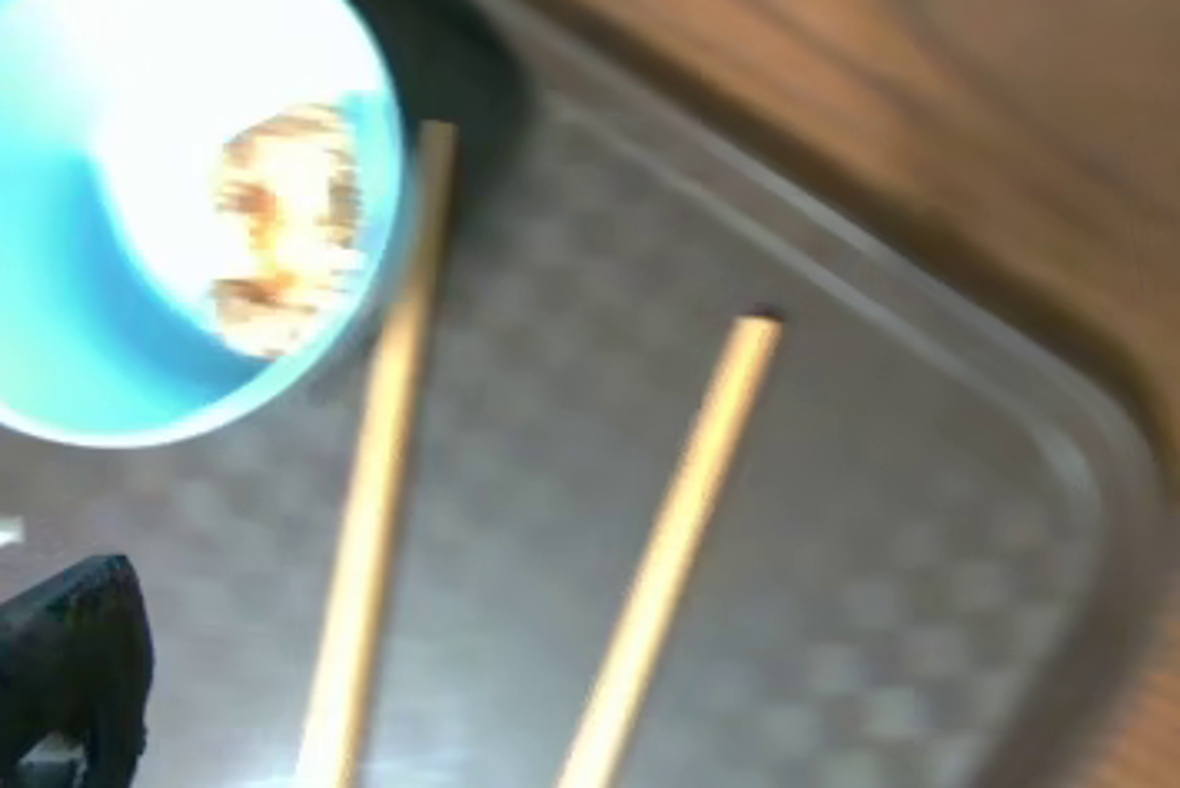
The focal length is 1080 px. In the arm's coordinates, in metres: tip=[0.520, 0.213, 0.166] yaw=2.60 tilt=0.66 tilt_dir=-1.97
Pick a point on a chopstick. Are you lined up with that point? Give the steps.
Chopstick: pixel (742, 367)
Going straight down, the gripper lands at: (767, 558)
Gap right in the image ~ -0.005 m
Gap up in the image ~ 0.046 m
Image right, in the arm's axes = (cos(yaw), sin(yaw)) = (cos(2.60), sin(2.60)) = (-0.857, 0.516)
Image up, in the arm's axes = (-sin(yaw), cos(yaw)) = (-0.516, -0.857)
Move = gap right * image right + gap up * image up = -0.005 * (-0.857, 0.516) + 0.046 * (-0.516, -0.857) = (-0.019, -0.042) m
New position = tip + move = (0.520, 0.213) + (-0.019, -0.042) = (0.501, 0.171) m
Length of the move = sqrt((-0.019)**2 + (-0.042)**2) = 0.046 m
Lined up (within 0.02 m)? 0.046 >= 0.02, so no
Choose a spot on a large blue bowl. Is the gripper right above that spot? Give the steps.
Large blue bowl: pixel (164, 31)
Going straight down, the gripper lands at: (767, 558)
Gap right in the image ~ -0.148 m
Gap up in the image ~ 0.127 m
Image right, in the arm's axes = (cos(yaw), sin(yaw)) = (cos(2.60), sin(2.60)) = (-0.857, 0.516)
Image up, in the arm's axes = (-sin(yaw), cos(yaw)) = (-0.516, -0.857)
Move = gap right * image right + gap up * image up = -0.148 * (-0.857, 0.516) + 0.127 * (-0.516, -0.857) = (0.061, -0.185) m
New position = tip + move = (0.520, 0.213) + (0.061, -0.185) = (0.581, 0.028) m
Length of the move = sqrt(0.061**2 + (-0.185)**2) = 0.195 m
Lined up (within 0.02 m)? 0.195 >= 0.02, so no
